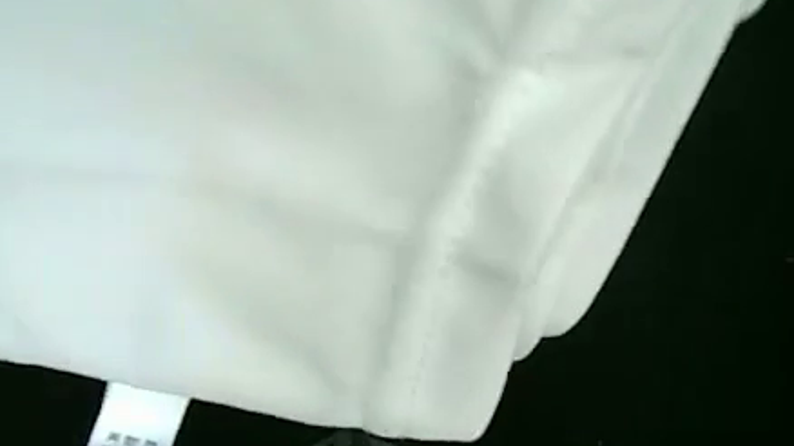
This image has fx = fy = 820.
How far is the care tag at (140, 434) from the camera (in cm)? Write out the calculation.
True size ≈ 2.0 cm
Opposite edges: (96, 419), (172, 445)
Size in pixels = sqrt((172 - 96)^2 + (445 - 419)^2) = 80 px
Distance from the camera = focal length * true size / size in pixels = 820 * 2.0 / 80 = 20.5 cm
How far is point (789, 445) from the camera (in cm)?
19.8
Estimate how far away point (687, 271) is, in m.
0.169
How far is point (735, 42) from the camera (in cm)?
13.8
